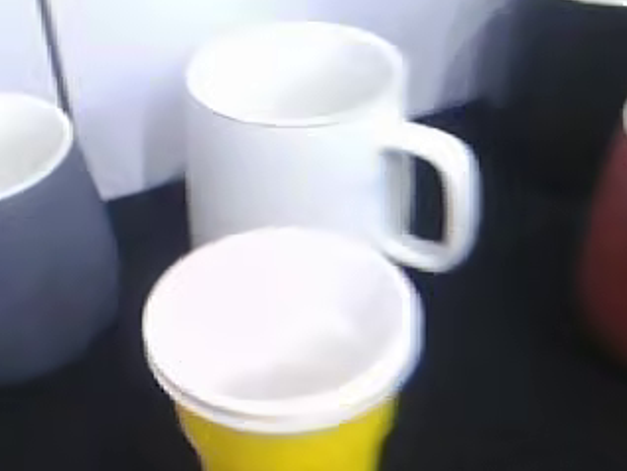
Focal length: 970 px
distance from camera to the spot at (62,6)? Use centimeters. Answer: Close to 40.0 centimeters.
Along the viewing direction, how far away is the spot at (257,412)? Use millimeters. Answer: The depth is 225 millimeters.
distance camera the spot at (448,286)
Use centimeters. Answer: Around 37.0 centimeters.
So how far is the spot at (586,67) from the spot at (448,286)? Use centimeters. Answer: My estimate is 11.6 centimeters.
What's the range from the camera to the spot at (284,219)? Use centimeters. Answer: Close to 35.1 centimeters.
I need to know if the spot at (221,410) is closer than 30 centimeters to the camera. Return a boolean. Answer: True
